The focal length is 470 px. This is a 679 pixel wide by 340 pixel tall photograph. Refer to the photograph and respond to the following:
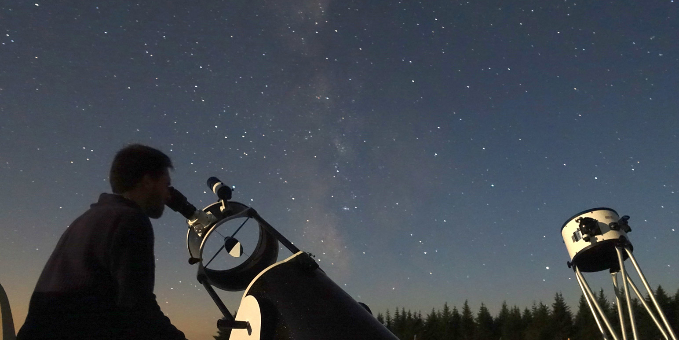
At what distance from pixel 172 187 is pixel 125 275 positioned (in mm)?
752

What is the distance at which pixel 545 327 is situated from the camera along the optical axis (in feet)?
195

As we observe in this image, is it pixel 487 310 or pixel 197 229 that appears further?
pixel 487 310

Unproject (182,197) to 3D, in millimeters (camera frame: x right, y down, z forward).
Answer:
(-742, 128, 2230)

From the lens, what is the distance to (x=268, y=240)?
7.92ft

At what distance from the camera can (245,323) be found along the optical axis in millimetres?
1669

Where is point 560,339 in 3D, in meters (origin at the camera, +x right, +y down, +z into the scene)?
(27.91, 21.37, 58.87)

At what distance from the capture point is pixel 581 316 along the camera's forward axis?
2285 inches

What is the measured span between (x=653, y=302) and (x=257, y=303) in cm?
292

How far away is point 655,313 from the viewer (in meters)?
3.30

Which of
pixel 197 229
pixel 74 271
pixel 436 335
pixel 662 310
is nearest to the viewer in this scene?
pixel 74 271

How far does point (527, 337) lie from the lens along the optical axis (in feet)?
199

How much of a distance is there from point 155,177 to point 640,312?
61179 millimetres

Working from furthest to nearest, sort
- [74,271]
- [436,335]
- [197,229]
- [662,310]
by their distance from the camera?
1. [436,335]
2. [662,310]
3. [197,229]
4. [74,271]

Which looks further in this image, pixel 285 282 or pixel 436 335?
pixel 436 335

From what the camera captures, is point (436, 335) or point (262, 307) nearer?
point (262, 307)

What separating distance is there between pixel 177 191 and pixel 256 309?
2.74 feet

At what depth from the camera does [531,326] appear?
61034 millimetres

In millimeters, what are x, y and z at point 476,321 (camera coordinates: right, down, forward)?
(19287, 21221, 65591)

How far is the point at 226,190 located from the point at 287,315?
0.87 metres

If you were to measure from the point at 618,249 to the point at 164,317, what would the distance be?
3.08 metres

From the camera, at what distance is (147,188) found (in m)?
1.99

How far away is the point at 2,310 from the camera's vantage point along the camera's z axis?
1305 millimetres
